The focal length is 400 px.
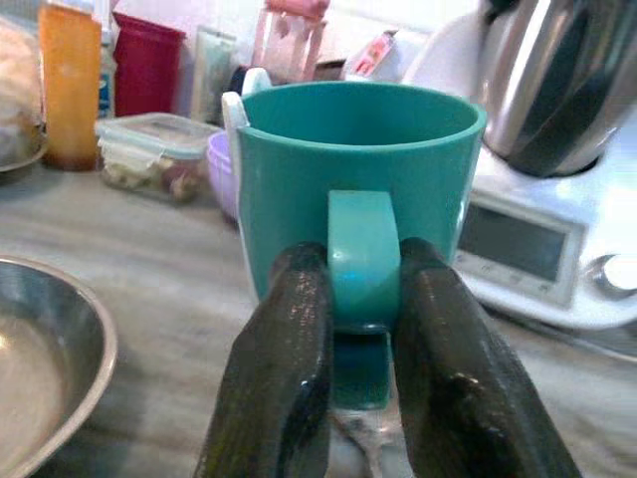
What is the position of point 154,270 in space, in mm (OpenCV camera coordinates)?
(-121, 27, 295)

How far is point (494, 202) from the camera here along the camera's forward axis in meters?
0.390

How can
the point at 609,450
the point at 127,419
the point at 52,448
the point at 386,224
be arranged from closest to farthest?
the point at 386,224
the point at 52,448
the point at 127,419
the point at 609,450

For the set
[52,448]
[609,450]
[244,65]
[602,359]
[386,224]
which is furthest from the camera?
[244,65]

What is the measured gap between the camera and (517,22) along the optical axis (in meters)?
0.412

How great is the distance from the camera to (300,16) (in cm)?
45.0

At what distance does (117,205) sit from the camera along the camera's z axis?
372mm

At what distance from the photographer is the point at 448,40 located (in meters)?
0.463

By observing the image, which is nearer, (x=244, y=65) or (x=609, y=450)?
(x=609, y=450)

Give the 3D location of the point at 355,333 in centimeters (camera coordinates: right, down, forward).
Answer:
(0.7, 2.0, 8.2)

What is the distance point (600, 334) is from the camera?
390 mm

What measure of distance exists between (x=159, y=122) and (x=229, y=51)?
223 millimetres

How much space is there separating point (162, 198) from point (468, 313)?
15.38 inches

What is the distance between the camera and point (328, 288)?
0.075m

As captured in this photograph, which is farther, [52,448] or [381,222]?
[52,448]

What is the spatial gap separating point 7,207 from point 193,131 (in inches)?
7.26

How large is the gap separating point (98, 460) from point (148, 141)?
0.289 metres

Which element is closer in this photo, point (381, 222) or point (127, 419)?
point (381, 222)

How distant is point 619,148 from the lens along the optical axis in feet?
1.362

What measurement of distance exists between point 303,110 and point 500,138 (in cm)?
32.3

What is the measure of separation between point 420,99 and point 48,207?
1.070ft

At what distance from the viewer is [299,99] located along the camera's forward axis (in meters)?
0.157

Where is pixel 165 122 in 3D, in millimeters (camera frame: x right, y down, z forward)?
(-169, -121, 442)
